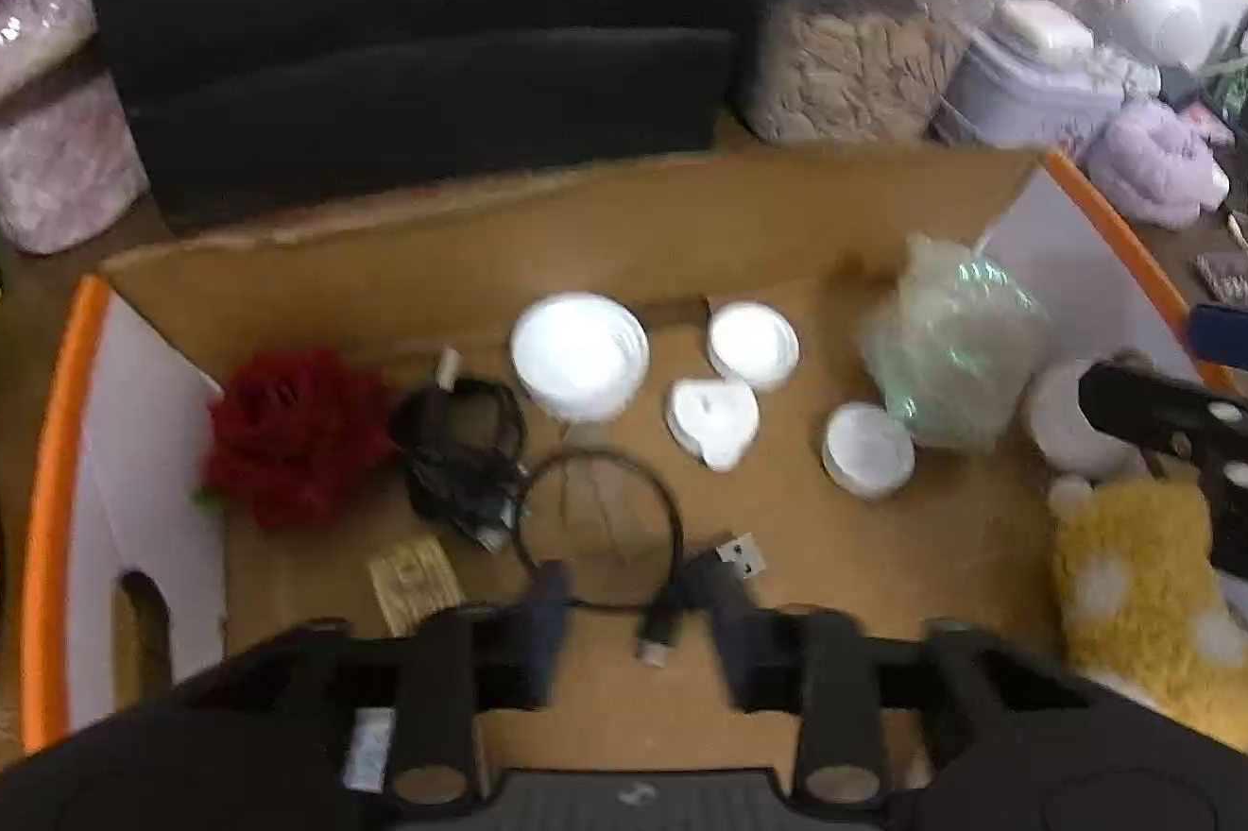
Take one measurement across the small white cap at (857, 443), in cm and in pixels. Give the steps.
True span ~ 3.1 cm
Opposite edges: (829, 418), (903, 484)
Apparent span = sqrt((903 - 829)**2 + (484 - 418)**2) = 99 px
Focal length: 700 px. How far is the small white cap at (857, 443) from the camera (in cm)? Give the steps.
Depth = focal length * true span / apparent span = 700 * 3.1 / 99 = 21.9 cm
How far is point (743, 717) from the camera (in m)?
0.174
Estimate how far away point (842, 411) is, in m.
0.217
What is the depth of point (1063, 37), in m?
0.276
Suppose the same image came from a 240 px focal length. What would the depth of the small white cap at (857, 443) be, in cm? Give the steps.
Depth = focal length * true span / apparent span = 240 * 3.1 / 99 = 7.5 cm
